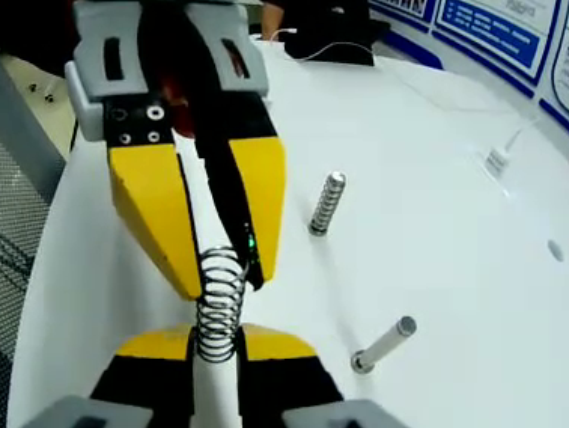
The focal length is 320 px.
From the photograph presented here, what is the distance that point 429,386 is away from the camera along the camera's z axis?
18.6 centimetres

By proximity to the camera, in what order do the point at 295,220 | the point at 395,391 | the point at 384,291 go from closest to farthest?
the point at 395,391, the point at 384,291, the point at 295,220

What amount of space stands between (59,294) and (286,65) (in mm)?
545

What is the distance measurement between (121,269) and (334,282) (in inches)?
6.14

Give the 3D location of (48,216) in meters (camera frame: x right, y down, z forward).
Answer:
(-0.192, 0.007, 0.210)

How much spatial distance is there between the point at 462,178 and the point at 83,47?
0.45m

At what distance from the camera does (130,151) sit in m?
0.08

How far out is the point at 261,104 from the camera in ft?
0.38

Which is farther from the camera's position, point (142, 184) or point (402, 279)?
point (402, 279)

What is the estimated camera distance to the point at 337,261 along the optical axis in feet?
0.83

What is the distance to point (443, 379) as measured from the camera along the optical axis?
0.19 metres

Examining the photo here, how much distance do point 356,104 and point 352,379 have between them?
41.8 cm

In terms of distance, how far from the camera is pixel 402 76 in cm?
69.9

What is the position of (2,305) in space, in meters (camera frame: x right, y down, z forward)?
(-0.201, 0.078, 0.160)

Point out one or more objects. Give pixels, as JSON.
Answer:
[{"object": "spring", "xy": [216, 309]}]

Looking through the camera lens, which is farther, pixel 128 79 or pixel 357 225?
pixel 357 225

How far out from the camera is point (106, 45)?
0.308ft

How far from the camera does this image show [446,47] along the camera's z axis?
2.22 metres
